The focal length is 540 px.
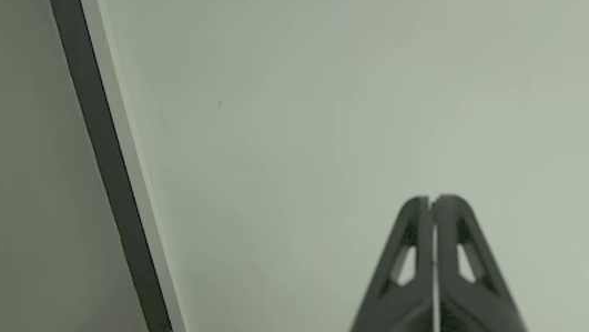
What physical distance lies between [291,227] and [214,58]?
27.3 cm

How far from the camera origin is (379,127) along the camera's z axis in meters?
0.740

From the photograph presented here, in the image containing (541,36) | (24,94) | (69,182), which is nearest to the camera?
(541,36)

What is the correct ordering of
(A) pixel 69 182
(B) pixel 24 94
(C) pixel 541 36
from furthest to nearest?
1. (A) pixel 69 182
2. (B) pixel 24 94
3. (C) pixel 541 36

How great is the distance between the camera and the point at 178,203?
88.4 cm

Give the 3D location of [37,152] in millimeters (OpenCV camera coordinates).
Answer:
(-315, -17, 763)

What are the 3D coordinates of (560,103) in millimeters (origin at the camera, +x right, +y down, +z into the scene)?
(347, -83, 657)

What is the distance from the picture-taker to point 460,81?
68.0 cm

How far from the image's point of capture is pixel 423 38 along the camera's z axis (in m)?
0.668

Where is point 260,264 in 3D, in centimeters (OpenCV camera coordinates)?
(-5.0, 15.8, 90.4)

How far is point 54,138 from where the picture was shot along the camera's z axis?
79.1 centimetres

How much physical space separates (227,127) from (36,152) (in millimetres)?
234

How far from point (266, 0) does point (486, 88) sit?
0.983ft

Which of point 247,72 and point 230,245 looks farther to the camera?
point 230,245

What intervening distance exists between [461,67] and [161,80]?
1.330 ft

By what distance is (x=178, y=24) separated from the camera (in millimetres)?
747

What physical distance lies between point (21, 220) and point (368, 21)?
1.602ft

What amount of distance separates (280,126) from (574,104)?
40.0 cm

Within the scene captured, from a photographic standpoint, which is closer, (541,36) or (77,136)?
(541,36)

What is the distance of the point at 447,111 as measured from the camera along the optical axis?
2.307ft

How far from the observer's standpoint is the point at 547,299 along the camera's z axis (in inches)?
31.43

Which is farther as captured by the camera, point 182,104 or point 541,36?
point 182,104

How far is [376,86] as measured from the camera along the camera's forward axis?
714 millimetres
